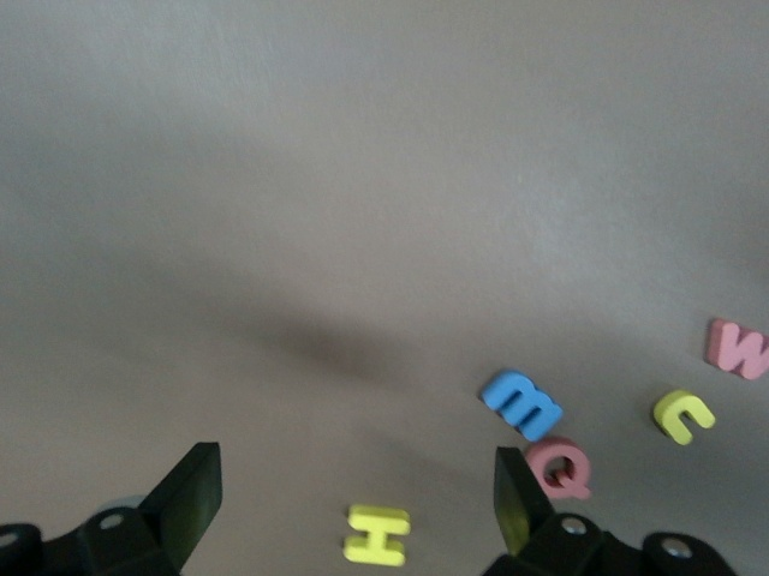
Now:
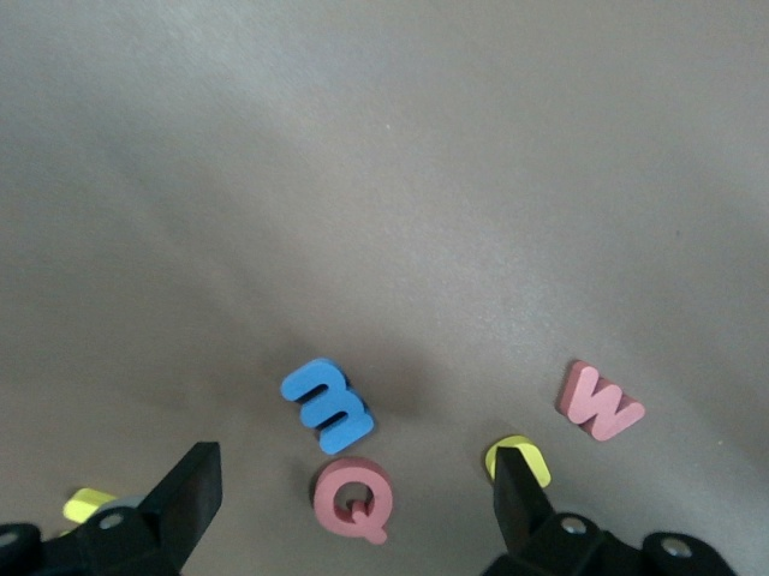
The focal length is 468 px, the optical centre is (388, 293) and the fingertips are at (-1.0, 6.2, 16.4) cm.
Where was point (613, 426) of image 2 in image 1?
[760, 365]
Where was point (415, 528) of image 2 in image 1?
[609, 480]
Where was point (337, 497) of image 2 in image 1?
[544, 471]
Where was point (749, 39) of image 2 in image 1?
out of view
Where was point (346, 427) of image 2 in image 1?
[541, 418]
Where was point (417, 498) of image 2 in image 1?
[607, 458]
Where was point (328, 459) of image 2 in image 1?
[531, 444]
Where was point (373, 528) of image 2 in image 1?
[578, 488]
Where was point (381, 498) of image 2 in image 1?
[579, 464]
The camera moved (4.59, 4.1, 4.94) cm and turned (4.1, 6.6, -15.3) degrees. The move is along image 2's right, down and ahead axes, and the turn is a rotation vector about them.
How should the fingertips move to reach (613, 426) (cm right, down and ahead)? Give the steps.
Same point in image 1: (760, 365)
Lens distortion: small
Corrected for the turn = (760, 365) rotated by (-4.1, -6.6, 15.3) degrees = (652, 476)
Disparity in y = 476 − 426 = 50 px
Pixels from centre = 476 − 293 = 183 px
Depth = (focal length × move down − pixels from centre × move ahead) / disparity = (468 × 4.1 − 183 × 4.94) / 50 = (1918.8 − 904.02) / 50 = 1014.78 / 50 = 20.3 cm
Right of the camera = (x − centre x) × depth / focal length = (613 − 388) × 20.3 / 468 = 9.8 cm
Down from the camera = (y − centre y) × depth / focal length = (426 − 293) × 20.3 / 468 = 5.8 cm
Offset = (right, down, depth) − fingertips = (9.8, 5.8, 20.3) − (-1.0, 6.2, 16.4) = (10.8, -0.4, 3.9) cm
Between the fingers? no
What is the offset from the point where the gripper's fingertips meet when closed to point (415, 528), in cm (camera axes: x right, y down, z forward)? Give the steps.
Same point in image 1: (609, 480)
Lens distortion: small
Corrected for the turn = (609, 480) rotated by (-4.1, -6.6, 15.3) degrees = (493, 556)
Disparity in x = 493 − 415 = 78 px
Pixels from centre = 493 − 388 = 105 px
Depth = (focal length × move right − pixels from centre × move ahead) / disparity = (468 × 4.59 − 105 × 4.94) / 78 = (2148.12 − 518.7) / 78 = 1629.42 / 78 = 20.9 cm
Right of the camera = (x − centre x) × depth / focal length = (415 − 388) × 20.9 / 468 = 1.2 cm
Down from the camera = (y − centre y) × depth / focal length = (528 − 293) × 20.9 / 468 = 10.5 cm
Offset = (right, down, depth) − fingertips = (1.2, 10.5, 20.9) − (-1.0, 6.2, 16.4) = (2.2, 4.3, 4.5) cm
Between the fingers? no
